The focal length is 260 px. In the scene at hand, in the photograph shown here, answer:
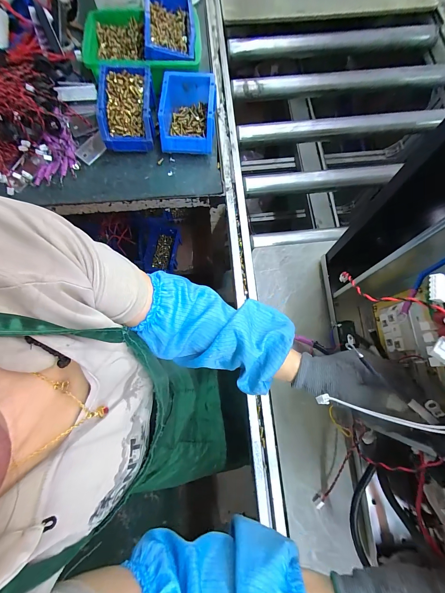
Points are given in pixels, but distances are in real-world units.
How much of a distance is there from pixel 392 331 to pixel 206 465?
1.501 feet

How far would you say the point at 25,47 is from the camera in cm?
58.5

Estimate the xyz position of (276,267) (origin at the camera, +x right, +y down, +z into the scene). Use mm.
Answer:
(111, -59, 526)

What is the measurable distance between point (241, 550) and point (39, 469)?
0.226m

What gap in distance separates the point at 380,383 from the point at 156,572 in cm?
31.0

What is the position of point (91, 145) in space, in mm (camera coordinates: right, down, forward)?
(-284, -328, 559)

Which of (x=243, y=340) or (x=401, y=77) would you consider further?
(x=401, y=77)

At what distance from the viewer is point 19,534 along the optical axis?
15.5 cm

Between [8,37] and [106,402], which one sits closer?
[106,402]

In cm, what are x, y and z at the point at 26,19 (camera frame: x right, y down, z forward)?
(-41.5, -58.5, 54.4)

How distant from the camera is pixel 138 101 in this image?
0.537 metres

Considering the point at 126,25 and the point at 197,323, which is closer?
the point at 197,323

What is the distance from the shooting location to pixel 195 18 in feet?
1.792

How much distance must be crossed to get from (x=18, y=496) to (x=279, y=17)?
113.7 cm

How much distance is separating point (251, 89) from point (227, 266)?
527 mm

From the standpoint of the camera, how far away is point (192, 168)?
22.04 inches

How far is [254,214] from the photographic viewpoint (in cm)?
124.2

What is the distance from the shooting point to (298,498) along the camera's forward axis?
16.94 inches

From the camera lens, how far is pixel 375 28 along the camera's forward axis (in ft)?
2.378

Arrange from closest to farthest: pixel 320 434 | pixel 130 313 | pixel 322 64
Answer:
1. pixel 130 313
2. pixel 320 434
3. pixel 322 64

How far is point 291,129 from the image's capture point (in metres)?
0.652

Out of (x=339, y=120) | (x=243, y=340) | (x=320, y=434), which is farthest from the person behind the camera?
(x=339, y=120)

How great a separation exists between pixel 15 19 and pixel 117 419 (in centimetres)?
86.0
